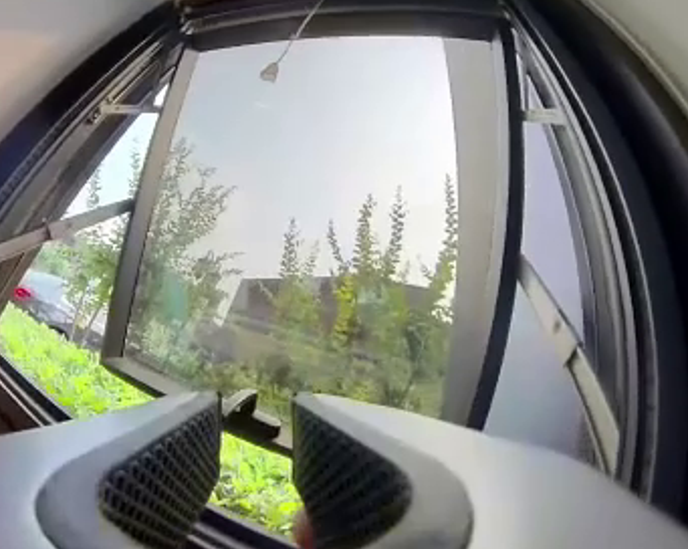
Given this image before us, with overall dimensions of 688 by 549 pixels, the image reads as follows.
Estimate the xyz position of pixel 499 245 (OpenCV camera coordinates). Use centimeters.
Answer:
(22.5, -3.9, 44.5)

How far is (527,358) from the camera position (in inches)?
14.75

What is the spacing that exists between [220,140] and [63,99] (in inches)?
11.94

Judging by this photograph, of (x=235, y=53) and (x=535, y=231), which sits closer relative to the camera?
(x=535, y=231)

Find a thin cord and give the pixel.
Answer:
[295,37]

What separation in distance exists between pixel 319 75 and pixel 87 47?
442mm

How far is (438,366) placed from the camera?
1.578ft

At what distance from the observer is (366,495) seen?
7.2 centimetres

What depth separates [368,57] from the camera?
0.520 metres

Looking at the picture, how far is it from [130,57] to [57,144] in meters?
0.235

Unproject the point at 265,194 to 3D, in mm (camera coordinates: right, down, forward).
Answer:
(-137, -143, 523)

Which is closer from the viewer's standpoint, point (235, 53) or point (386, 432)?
point (386, 432)

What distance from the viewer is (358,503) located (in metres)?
0.075

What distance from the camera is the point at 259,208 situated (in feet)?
1.715

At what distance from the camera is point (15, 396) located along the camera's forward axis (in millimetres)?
128

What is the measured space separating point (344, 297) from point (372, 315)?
0.173ft

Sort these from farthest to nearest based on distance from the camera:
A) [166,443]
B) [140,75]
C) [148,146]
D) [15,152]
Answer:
[148,146]
[140,75]
[15,152]
[166,443]

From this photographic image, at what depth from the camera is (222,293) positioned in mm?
522
